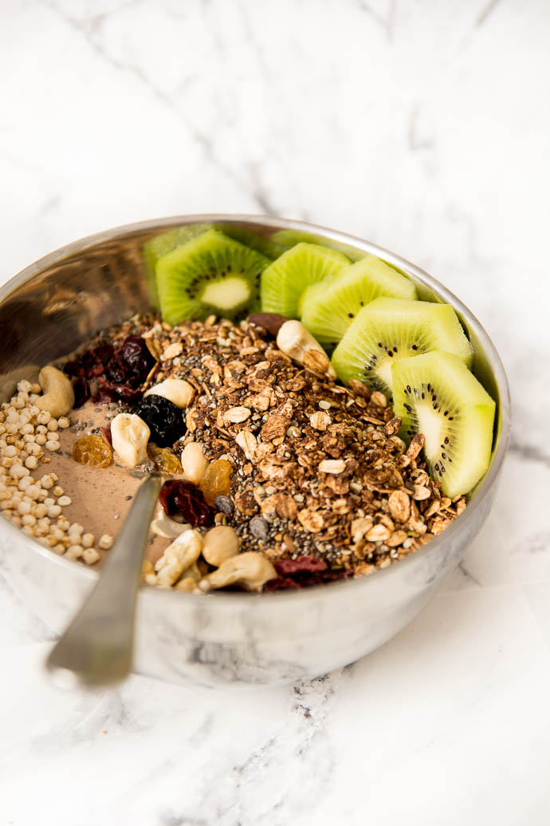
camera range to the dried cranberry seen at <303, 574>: 354 millimetres
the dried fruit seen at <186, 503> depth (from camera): 374 millimetres
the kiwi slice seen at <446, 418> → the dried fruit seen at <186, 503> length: 84 millimetres
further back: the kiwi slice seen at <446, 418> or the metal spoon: the kiwi slice
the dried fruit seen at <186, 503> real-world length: 19 millimetres
